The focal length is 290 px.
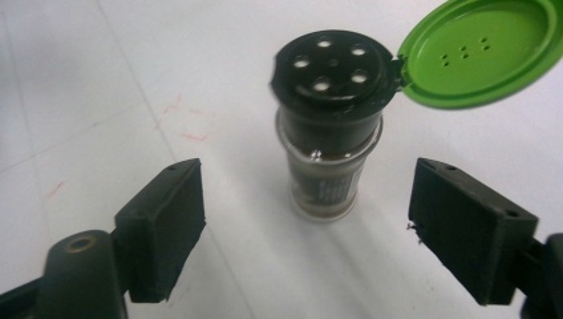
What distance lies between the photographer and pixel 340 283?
0.156 m

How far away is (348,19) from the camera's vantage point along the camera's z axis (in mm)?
263

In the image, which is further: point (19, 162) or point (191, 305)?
point (19, 162)

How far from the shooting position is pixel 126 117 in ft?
0.752

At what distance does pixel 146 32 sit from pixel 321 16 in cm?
17.0

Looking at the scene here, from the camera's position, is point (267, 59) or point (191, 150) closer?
point (191, 150)

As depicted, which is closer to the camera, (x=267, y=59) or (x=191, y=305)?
(x=191, y=305)

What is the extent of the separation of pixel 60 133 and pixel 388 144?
25.0cm

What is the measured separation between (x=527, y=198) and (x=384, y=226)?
86 mm

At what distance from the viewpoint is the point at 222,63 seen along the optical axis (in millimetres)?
250

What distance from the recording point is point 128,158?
0.210 m

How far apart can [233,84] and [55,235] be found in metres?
0.162

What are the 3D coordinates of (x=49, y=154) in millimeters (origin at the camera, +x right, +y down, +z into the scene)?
(-176, -3, 218)

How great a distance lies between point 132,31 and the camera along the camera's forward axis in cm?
28.3

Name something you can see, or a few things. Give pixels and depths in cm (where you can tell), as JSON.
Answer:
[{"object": "small jar", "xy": [325, 180]}, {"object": "white tabletop", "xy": [79, 80], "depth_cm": 25.5}]

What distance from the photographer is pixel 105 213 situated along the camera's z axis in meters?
0.190

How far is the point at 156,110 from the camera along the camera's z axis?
22.9cm

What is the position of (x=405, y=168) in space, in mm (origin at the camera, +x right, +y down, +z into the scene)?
(81, 6, 186)
